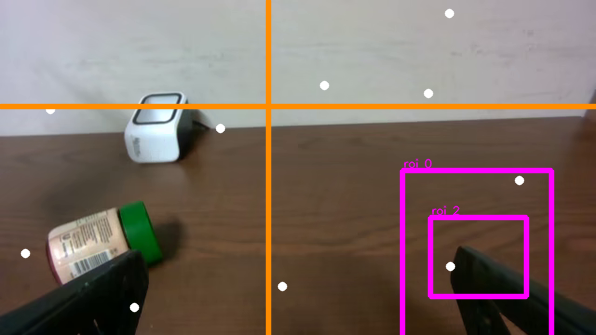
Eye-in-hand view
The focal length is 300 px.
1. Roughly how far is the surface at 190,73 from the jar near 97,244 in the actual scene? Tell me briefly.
~0.390 metres
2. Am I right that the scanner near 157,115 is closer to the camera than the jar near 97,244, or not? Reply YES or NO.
NO
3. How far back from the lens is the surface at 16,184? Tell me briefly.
Approximately 0.470 metres.
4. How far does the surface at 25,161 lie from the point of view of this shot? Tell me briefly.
Approximately 0.538 metres.
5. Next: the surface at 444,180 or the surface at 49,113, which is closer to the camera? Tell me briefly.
The surface at 444,180 sits closer.
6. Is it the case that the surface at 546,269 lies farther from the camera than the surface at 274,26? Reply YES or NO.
NO
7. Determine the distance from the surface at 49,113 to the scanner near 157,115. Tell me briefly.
About 0.304 metres.
